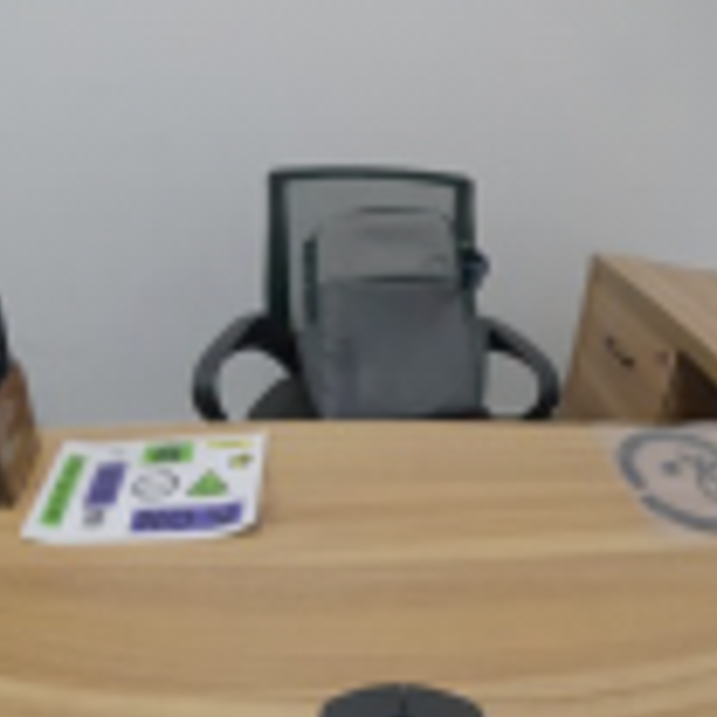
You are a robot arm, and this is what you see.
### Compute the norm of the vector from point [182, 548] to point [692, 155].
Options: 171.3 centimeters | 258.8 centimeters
171.3 centimeters

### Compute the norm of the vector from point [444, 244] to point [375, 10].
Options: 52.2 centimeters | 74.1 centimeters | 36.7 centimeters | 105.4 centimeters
74.1 centimeters

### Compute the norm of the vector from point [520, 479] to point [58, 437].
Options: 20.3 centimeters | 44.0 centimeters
44.0 centimeters

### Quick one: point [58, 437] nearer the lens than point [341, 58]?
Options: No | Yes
Yes

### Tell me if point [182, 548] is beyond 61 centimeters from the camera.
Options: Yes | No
No

